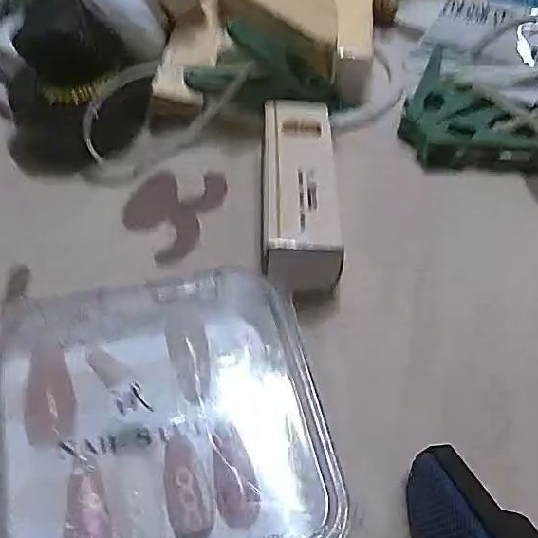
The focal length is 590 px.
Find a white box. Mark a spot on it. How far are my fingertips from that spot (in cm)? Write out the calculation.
Where the fingertips would meet: at (196, 453), depth ≈ 12.9 cm
White box: at (305, 239), depth ≈ 13.6 cm
Ahead = object depth − fingertip depth = 13.6 − 12.9 = 0.7 cm
Right of the fingertips ≈ 2.6 cm
Down from the fingertips ≈ -4.9 cm
Distance = √(ahead² + right² + down²) = √(0.7² + 2.6² + (-4.9)²) = 5.6 cm
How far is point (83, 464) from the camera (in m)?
0.124
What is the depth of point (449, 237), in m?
0.153
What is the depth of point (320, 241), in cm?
13.6
